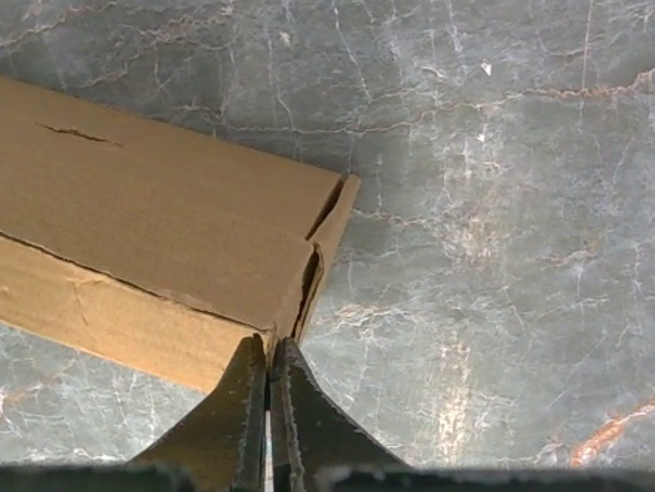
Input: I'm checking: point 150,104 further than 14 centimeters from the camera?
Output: Yes
